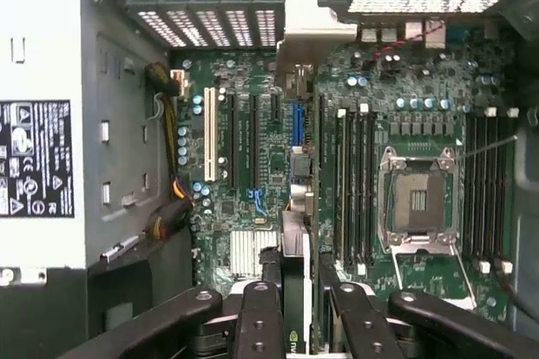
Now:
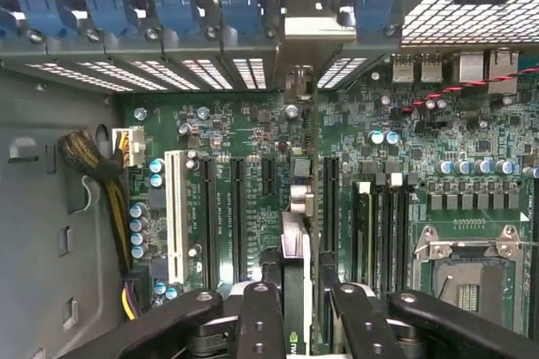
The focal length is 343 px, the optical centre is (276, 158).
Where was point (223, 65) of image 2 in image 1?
[250, 17]
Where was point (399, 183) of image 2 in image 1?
[366, 110]
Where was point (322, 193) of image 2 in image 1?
[313, 122]
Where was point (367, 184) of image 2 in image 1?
[343, 110]
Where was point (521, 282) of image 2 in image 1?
[457, 190]
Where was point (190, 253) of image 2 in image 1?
[220, 161]
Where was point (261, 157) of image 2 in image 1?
[271, 94]
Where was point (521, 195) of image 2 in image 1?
[456, 126]
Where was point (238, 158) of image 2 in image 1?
[254, 94]
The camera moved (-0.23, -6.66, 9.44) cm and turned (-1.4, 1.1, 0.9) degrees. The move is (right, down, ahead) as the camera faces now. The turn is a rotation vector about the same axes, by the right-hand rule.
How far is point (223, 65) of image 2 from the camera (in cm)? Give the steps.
In image 1: (250, 17)
Lens distortion: small
With the camera's turn undone = (250, 17) rotated by (1.4, -1.1, -0.9) degrees = (241, 7)
Shift in y = 7 - 65 = -58 px
Pixels from centre = 7 - 158 = -151 px
Depth = (focal length * move down - pixels from centre * move ahead) / shift = (343 * (-6.66) - (-151) * 9.44) / (-58) = (-2284.38 - (-1425.44)) / (-58) = -858.94 / (-58) = 14.8 cm
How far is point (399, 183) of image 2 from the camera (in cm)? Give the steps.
In image 1: (366, 110)
Lens distortion: small
With the camera's turn undone = (366, 110) rotated by (1.4, -1.1, -0.9) degrees = (358, 100)
Shift in y = 100 - 183 = -83 px
Pixels from centre = 100 - 158 = -58 px
Depth = (focal length * move down - pixels from centre * move ahead) / shift = (343 * (-6.66) - (-58) * 9.44) / (-83) = (-2284.38 - (-547.52)) / (-83) = -1736.86 / (-83) = 20.9 cm
